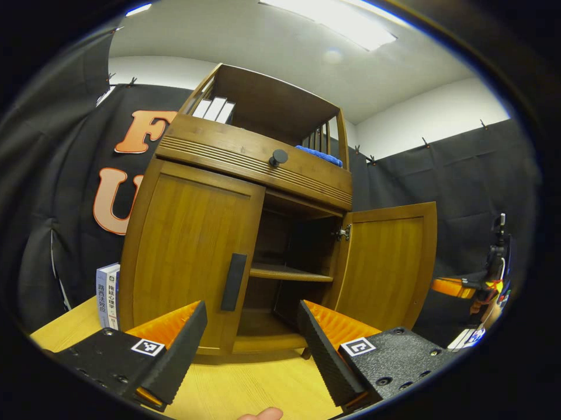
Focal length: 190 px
depth of the books at (107, 294) (mm): 299
point (330, 297) depth (mm): 494
point (280, 102) camera range (mm): 775
point (388, 170) depth (from camera) (mm): 1260
point (195, 77) camera range (mm): 1348
point-to-point distance the books at (107, 294)–point (189, 171) (mm): 471
measured depth of point (366, 289) (mm): 398
front-most of point (189, 171), point (292, 156): point (189, 171)
